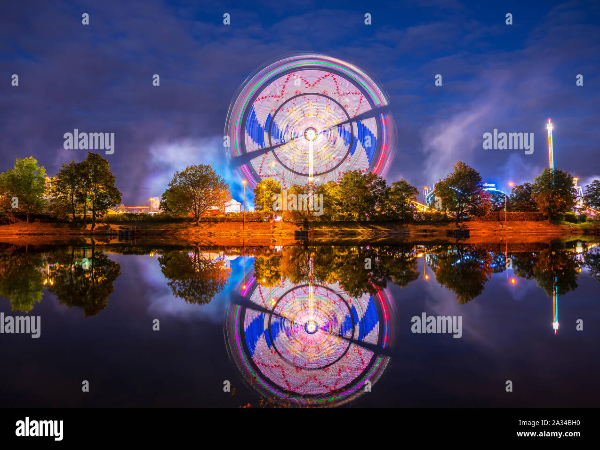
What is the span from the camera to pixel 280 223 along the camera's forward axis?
51.4m

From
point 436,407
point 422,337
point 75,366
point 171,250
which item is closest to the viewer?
point 436,407

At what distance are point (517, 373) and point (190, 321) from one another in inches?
207

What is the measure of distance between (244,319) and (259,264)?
9113mm

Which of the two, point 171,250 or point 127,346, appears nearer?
point 127,346

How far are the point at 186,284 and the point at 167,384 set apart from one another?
708 centimetres

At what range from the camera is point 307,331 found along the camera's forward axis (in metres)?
6.31

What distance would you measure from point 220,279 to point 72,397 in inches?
309

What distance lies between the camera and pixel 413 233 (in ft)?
171

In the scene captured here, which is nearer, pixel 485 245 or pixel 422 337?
pixel 422 337

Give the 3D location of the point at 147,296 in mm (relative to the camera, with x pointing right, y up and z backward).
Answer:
(-3794, -1777, -9181)

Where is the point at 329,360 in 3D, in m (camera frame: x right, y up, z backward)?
(0.39, -1.84, -5.03)

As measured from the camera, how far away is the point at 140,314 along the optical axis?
742cm

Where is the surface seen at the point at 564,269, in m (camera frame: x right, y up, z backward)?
(9.65, -1.63, -13.58)

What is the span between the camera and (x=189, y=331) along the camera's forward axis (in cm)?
627

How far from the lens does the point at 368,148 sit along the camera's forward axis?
4301 centimetres

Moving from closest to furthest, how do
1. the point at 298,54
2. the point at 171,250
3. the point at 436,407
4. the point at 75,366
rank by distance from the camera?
the point at 436,407 < the point at 75,366 < the point at 171,250 < the point at 298,54

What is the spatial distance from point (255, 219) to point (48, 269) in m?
41.5

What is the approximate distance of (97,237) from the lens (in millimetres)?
45884

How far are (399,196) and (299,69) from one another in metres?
25.2

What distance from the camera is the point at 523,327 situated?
21.1ft

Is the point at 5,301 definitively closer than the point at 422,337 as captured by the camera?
No

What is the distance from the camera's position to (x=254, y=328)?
6.37 meters
